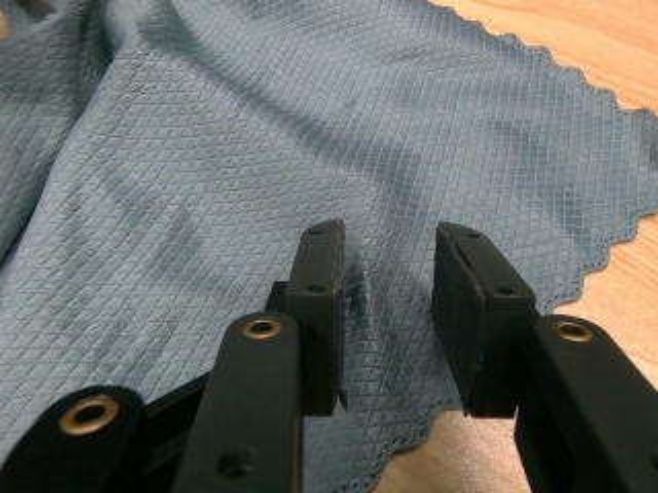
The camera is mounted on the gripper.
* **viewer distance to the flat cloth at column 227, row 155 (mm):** 112
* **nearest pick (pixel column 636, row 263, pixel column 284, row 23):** pixel column 636, row 263
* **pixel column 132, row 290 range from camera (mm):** 93
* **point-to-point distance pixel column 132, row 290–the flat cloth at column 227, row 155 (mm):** 40
